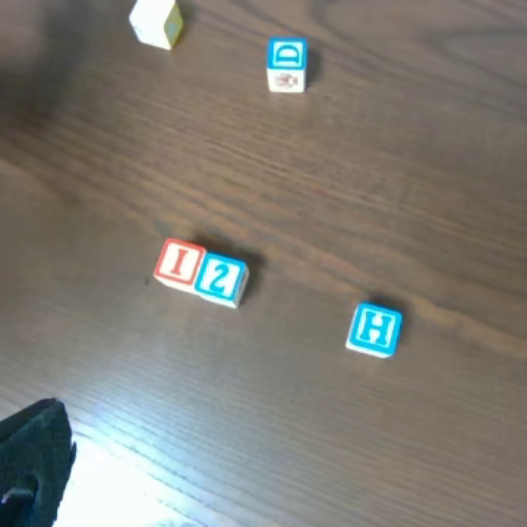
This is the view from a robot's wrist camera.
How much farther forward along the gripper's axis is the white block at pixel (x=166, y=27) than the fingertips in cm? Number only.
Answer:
36.6
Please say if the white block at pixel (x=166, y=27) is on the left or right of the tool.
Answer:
left
